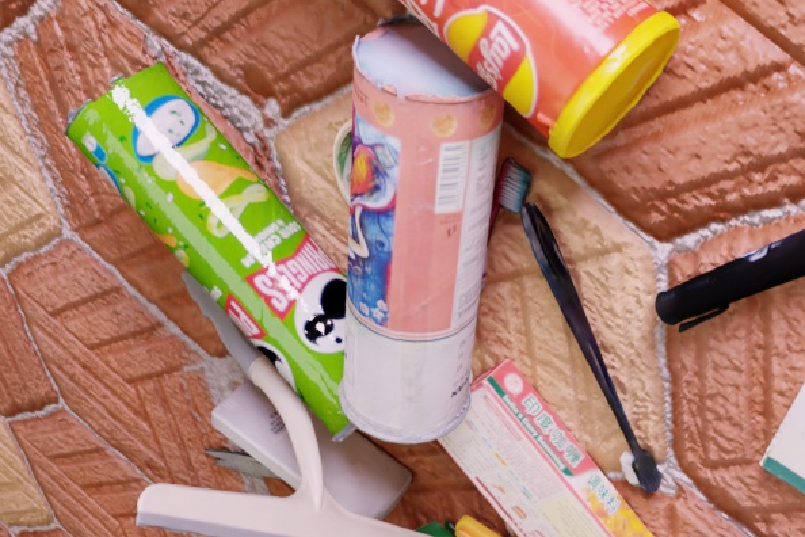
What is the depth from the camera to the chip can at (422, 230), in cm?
60.6
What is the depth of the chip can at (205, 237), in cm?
72.3
